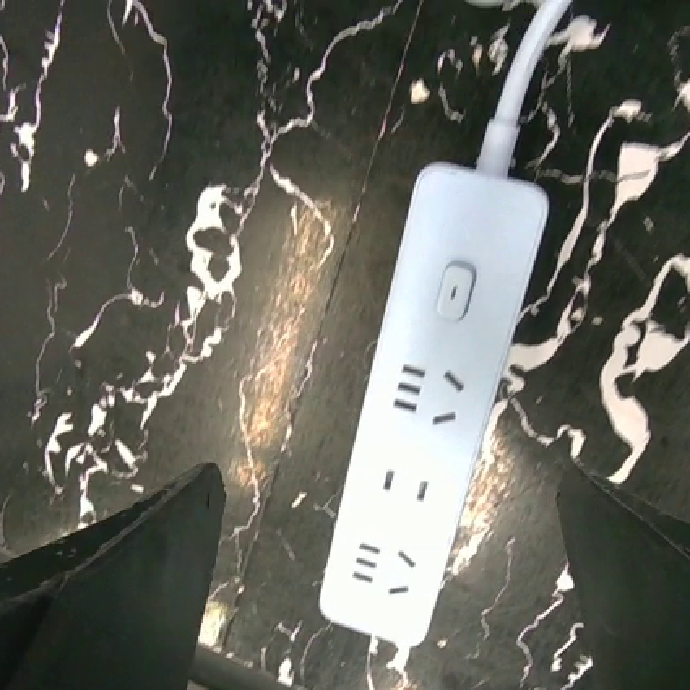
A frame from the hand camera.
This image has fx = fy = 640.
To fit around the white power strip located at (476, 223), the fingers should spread 43 millimeters.
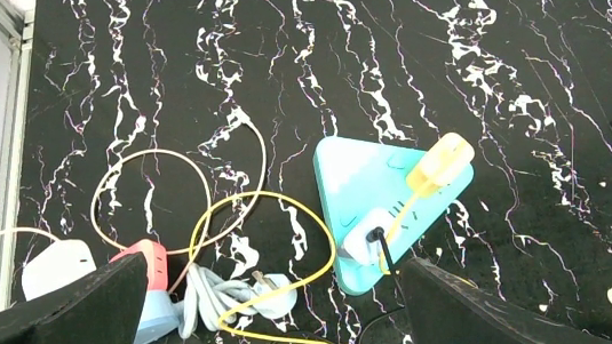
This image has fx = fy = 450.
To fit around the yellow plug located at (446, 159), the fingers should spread 28 millimeters.
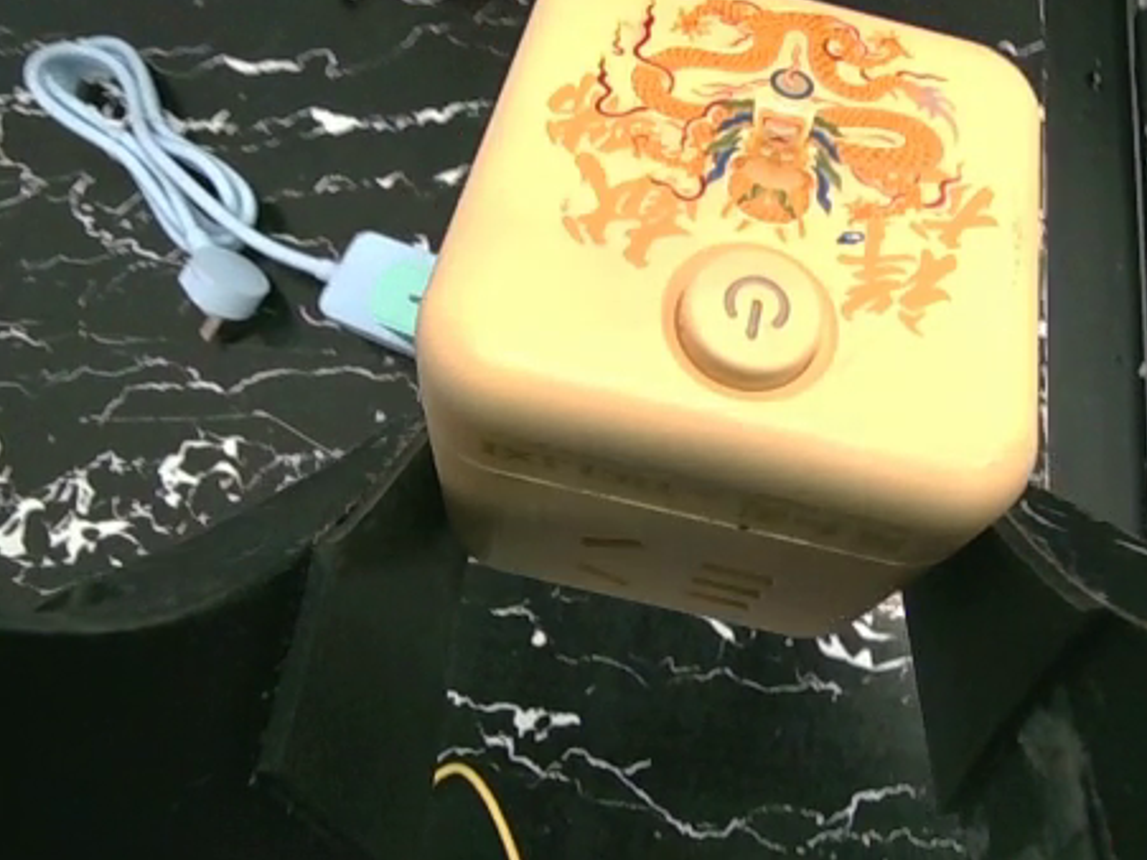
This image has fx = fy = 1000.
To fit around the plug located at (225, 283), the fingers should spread 32 millimeters.
